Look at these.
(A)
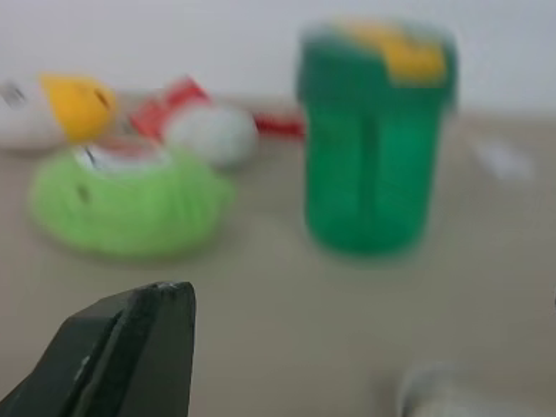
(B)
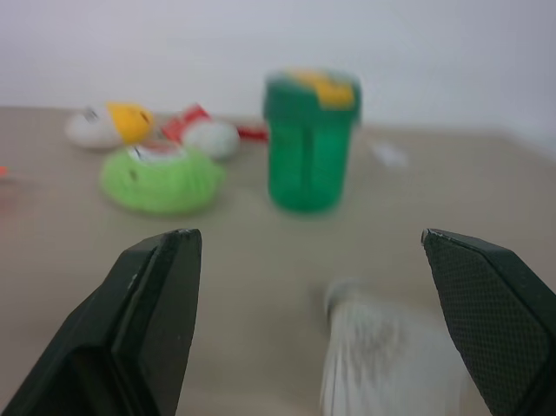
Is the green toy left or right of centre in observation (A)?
left
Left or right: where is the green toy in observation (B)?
left
